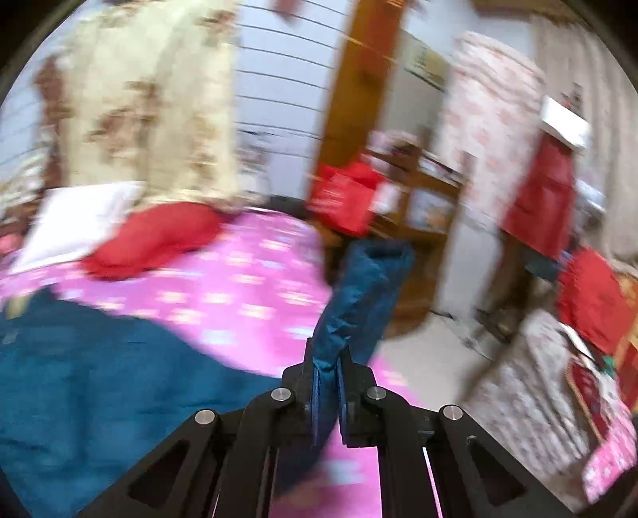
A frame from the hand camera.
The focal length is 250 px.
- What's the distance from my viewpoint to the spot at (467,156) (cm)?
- 96 centimeters
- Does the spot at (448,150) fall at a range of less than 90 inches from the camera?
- yes
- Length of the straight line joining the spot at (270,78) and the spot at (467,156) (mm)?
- 1010 millimeters
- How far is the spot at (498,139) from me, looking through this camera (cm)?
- 86 centimeters
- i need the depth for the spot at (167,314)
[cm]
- 37 centimeters
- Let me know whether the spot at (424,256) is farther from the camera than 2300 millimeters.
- no
